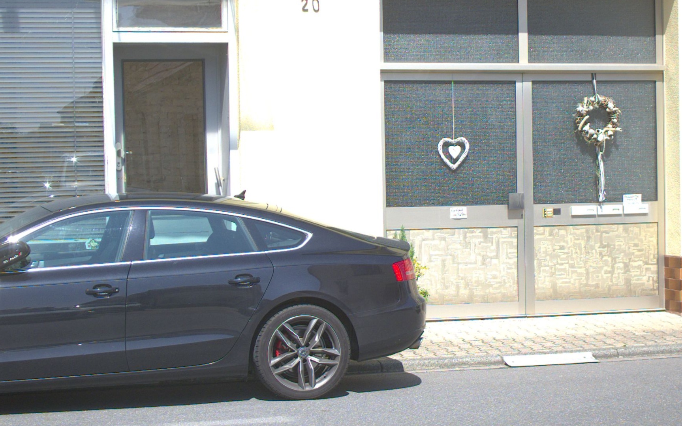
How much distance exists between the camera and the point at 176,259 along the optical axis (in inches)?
402

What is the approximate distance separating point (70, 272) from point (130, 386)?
82 centimetres

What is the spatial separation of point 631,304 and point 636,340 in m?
1.25

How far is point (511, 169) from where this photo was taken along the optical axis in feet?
41.7

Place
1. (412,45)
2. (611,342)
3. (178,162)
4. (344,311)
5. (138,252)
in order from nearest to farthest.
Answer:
(138,252), (344,311), (611,342), (412,45), (178,162)

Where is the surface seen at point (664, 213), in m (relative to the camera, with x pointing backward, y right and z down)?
(-13.04, 3.12, 0.00)

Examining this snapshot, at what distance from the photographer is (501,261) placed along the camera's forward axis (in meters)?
12.6

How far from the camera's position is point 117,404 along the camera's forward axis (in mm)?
9367

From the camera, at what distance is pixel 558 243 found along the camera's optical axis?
12.7 m

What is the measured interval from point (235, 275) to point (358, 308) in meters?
0.84

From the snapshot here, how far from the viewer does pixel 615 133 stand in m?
12.7

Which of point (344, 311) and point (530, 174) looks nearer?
point (344, 311)

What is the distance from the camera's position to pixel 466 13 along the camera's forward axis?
12454 mm

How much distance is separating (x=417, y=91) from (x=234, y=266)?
4.14m

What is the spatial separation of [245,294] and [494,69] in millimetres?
4639

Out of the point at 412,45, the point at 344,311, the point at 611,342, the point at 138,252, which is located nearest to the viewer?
the point at 138,252

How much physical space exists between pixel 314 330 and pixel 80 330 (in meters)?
1.63

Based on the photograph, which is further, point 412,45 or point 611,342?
point 412,45

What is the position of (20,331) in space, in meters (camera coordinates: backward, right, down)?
(-8.46, -2.00, 0.74)

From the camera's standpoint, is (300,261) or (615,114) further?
(615,114)

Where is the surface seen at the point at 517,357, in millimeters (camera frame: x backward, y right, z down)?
(-11073, 1444, 1172)

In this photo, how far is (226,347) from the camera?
28.6 ft

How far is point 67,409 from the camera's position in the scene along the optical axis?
9099 millimetres
